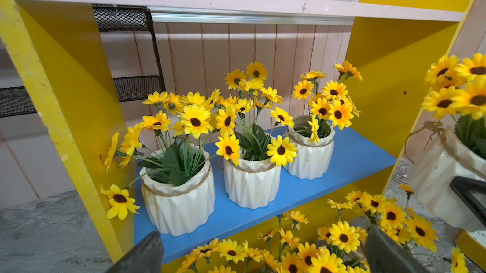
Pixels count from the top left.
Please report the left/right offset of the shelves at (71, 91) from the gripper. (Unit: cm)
Left by 14.9 centimeters.
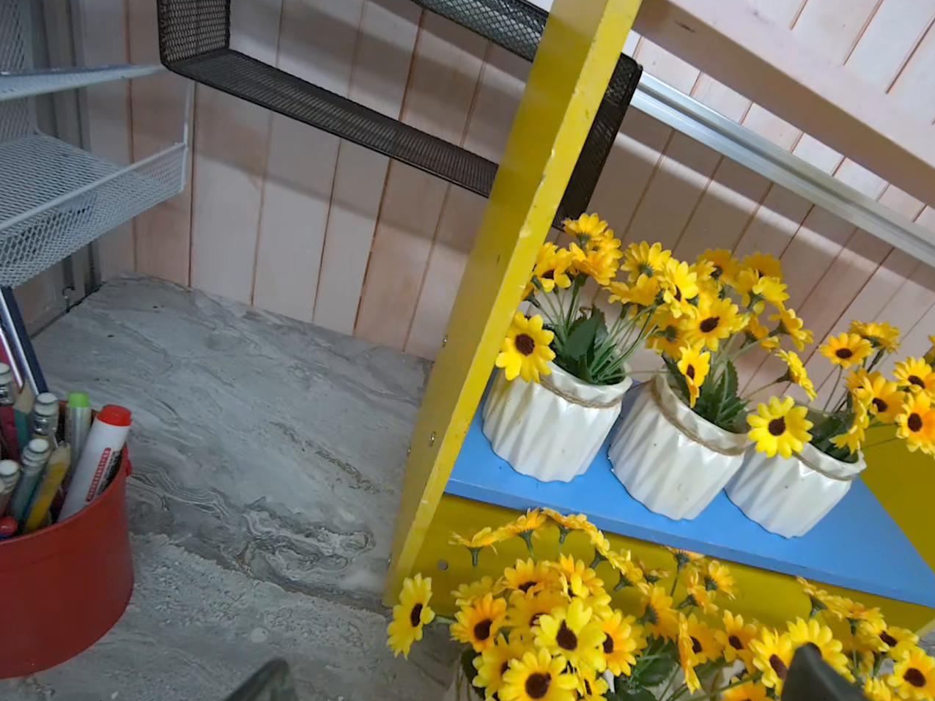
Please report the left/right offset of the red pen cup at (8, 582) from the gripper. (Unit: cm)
Left by 25.5 centimeters.
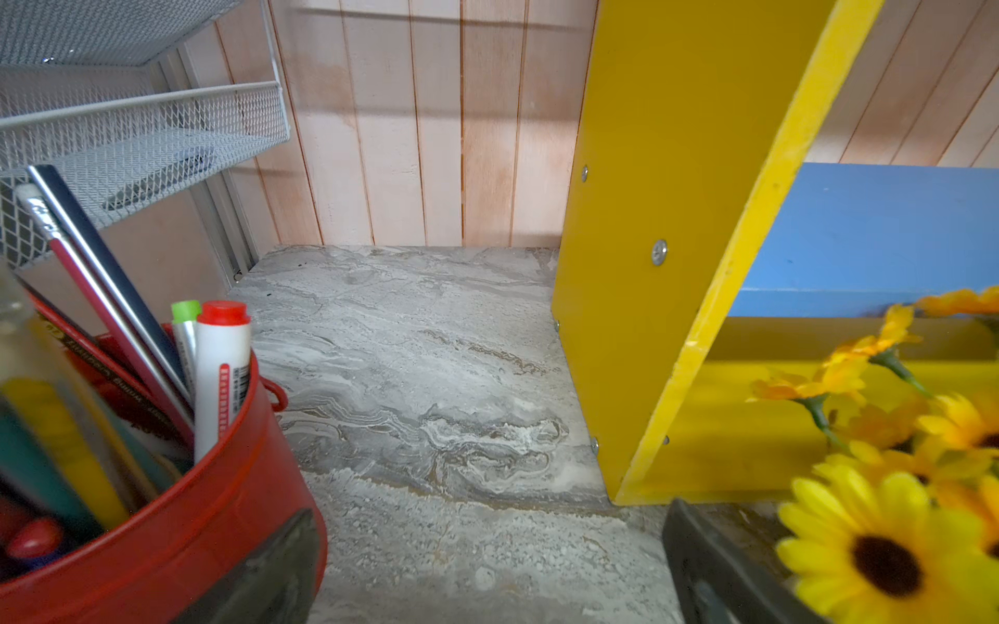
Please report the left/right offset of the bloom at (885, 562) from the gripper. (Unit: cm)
Right by 8.6 centimeters.
